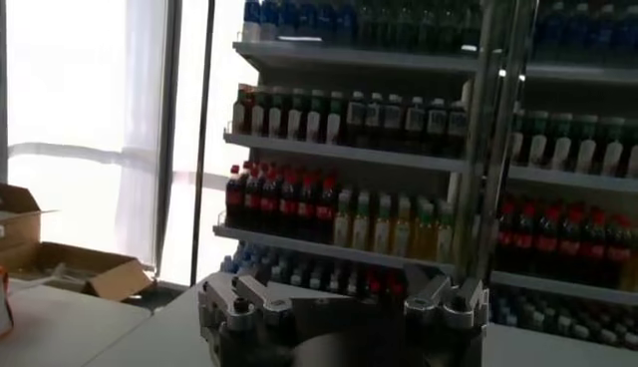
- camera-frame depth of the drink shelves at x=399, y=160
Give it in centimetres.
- Approx. 113.3 cm.
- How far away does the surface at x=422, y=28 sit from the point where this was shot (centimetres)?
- Approx. 116.6 cm.
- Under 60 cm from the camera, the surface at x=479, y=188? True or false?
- False.
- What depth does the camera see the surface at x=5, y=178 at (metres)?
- Approx. 2.170 m.
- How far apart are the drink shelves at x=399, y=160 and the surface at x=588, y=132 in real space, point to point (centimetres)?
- Approx. 60.8 cm.
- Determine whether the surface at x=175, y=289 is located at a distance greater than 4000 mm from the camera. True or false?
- False.
